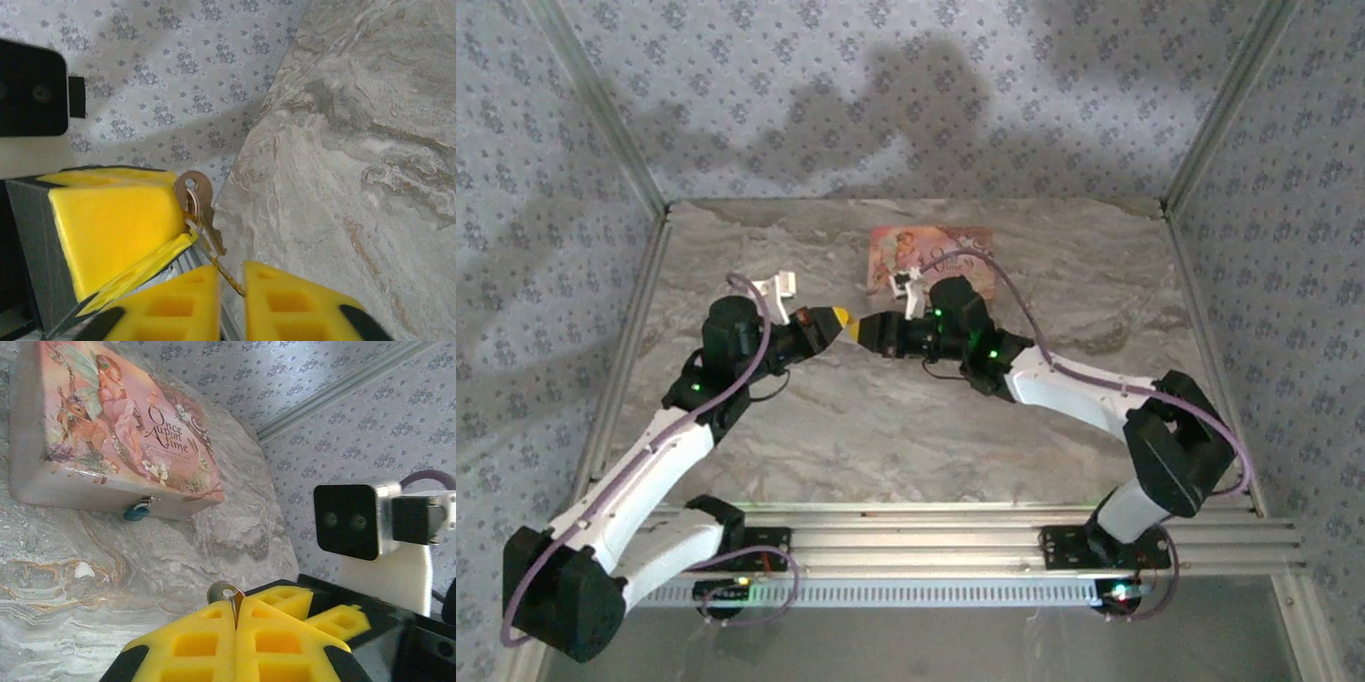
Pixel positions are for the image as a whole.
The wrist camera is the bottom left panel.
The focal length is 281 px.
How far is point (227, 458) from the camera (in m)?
0.661
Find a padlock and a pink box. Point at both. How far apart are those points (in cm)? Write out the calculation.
Padlock: pixel (135, 511), depth ~ 33.6 cm
Pink box: pixel (121, 419), depth ~ 30.6 cm
Offset across the image ~ 10.2 cm
Depth offset = 33.6 - 30.6 = 3.0 cm
Distance = sqrt(offset across the image**2 + depth offset**2) = sqrt(10.2**2 + 3.0**2) = 10.6 cm
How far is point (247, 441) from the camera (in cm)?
79.6
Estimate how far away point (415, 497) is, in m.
0.135
